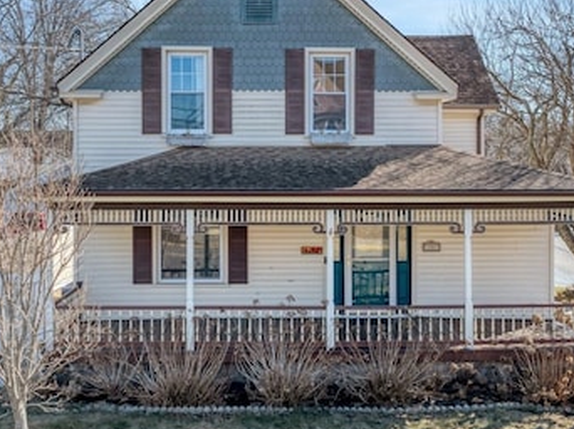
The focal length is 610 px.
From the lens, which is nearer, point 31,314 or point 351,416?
point 31,314

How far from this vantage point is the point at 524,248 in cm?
1286

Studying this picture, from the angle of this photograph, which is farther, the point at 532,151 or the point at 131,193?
the point at 532,151

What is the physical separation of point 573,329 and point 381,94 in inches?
233

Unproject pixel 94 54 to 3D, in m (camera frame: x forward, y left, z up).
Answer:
(12.21, 3.99, 3.34)

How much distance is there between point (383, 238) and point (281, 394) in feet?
14.7

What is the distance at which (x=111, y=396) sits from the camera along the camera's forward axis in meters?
9.68

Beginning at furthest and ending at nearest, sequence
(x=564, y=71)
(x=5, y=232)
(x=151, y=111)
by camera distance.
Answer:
(x=564, y=71)
(x=151, y=111)
(x=5, y=232)

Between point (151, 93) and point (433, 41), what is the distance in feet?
27.4

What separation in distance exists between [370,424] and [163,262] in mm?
5541

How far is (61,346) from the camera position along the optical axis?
930 centimetres

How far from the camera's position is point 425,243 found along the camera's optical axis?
12766 millimetres

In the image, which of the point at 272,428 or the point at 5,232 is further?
the point at 272,428

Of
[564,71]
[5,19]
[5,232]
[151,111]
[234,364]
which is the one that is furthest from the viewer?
[5,19]

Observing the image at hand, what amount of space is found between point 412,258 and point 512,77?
8440 mm

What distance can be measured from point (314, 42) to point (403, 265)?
506 centimetres

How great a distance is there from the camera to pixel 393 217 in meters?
10.7

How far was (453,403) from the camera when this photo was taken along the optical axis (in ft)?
32.3

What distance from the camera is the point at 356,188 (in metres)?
10.3

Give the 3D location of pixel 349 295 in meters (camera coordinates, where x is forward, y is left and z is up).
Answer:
(12.78, -1.30, -1.65)

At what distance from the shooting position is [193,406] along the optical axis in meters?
9.47

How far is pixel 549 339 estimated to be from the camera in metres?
10.9

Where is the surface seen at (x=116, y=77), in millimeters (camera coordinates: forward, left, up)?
(12415, 3579, 2886)
